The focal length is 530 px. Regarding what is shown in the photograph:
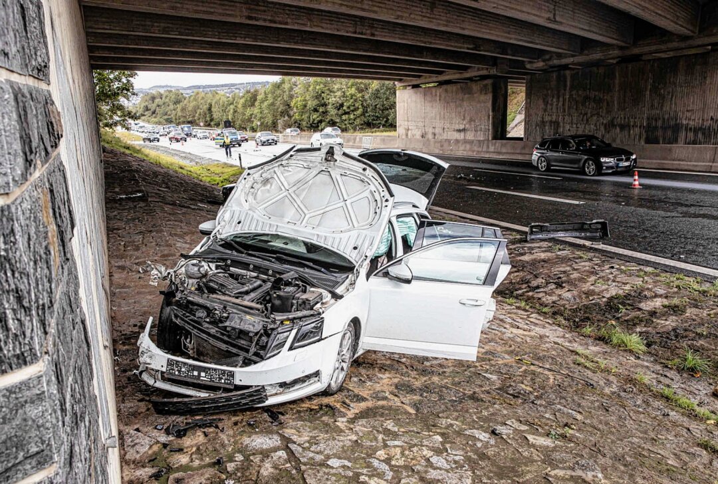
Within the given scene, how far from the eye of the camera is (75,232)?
194cm

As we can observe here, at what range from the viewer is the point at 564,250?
10.0 meters

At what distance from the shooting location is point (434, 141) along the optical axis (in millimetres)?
35125

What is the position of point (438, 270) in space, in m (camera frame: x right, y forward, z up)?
(0.85, 5.62, -0.31)

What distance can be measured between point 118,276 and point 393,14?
443 inches

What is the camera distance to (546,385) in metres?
5.42

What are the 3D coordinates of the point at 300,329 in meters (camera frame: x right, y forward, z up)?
(-0.49, 4.39, -0.73)

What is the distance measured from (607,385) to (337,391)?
2.95 meters

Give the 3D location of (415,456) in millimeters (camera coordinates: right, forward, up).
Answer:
(411, 3842, -1569)

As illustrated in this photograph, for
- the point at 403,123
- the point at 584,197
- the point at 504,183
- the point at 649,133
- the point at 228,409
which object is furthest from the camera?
the point at 403,123

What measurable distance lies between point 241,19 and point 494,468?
13.7 m

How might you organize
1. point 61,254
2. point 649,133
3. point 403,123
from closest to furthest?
1. point 61,254
2. point 649,133
3. point 403,123

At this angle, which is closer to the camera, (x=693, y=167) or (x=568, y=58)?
(x=693, y=167)

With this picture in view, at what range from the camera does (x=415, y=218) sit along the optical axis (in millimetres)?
6785

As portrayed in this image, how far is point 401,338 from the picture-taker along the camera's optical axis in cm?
537

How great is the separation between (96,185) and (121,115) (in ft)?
99.8

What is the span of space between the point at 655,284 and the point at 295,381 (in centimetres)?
635

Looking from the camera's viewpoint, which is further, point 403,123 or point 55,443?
point 403,123

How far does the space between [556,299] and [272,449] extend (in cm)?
572

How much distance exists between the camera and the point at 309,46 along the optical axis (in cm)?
1859

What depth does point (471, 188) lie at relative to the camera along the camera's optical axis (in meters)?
18.0

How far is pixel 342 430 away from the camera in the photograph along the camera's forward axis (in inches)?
164

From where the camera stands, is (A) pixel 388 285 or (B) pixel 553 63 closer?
(A) pixel 388 285
